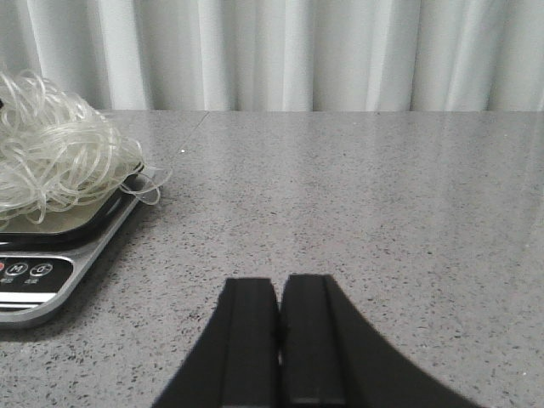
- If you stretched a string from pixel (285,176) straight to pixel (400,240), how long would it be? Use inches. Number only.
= 6.2
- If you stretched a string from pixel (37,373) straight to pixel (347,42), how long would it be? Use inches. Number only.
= 24.2
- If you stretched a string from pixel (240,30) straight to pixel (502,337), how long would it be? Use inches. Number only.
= 23.0
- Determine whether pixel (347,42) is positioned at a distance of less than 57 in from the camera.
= Yes.
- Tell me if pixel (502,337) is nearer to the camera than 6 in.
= No.
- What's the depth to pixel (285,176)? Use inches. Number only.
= 17.5
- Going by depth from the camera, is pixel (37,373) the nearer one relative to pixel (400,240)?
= Yes.
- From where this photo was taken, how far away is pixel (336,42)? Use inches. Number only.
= 26.4
